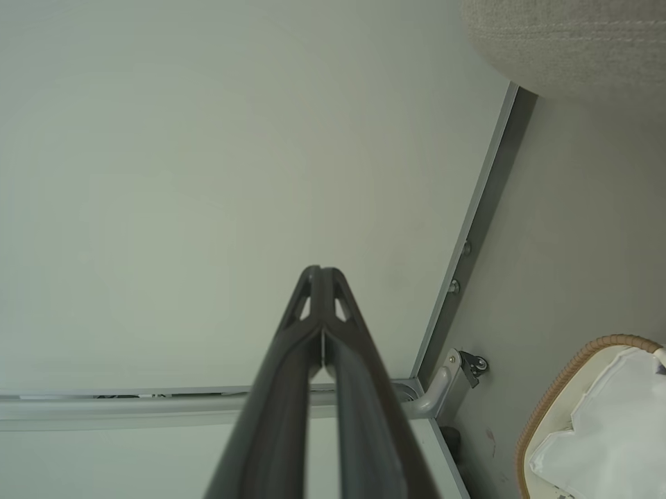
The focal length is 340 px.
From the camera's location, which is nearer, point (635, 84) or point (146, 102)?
point (635, 84)

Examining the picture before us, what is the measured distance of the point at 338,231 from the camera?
708 mm

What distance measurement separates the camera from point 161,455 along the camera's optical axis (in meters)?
0.66

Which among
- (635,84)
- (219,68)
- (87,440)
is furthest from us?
(87,440)

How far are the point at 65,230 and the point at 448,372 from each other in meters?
0.85

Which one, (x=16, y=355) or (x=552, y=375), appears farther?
(x=16, y=355)

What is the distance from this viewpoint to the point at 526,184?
67.7cm

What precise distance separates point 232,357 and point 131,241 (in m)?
0.38

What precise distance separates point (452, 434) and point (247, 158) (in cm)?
82.0

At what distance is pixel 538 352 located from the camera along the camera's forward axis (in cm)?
63.4

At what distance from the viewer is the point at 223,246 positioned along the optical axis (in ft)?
2.24

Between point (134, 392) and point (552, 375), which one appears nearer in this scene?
point (552, 375)

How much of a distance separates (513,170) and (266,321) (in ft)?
2.06

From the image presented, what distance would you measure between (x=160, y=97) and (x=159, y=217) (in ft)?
0.72

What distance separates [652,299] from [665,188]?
0.470 ft

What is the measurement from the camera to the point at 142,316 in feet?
2.38

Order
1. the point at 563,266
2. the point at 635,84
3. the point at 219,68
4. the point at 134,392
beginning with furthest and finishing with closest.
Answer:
the point at 134,392
the point at 563,266
the point at 219,68
the point at 635,84

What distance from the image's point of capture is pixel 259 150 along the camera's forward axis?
60.2cm

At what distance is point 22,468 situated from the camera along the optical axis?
58.9 centimetres

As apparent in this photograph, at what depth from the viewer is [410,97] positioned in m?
0.60

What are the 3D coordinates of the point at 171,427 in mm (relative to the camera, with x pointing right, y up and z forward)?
(-353, -393, 715)

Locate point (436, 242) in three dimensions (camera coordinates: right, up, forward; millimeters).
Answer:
(224, 15, 757)

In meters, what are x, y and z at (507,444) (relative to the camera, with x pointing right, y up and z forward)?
(0.353, -0.396, 0.699)
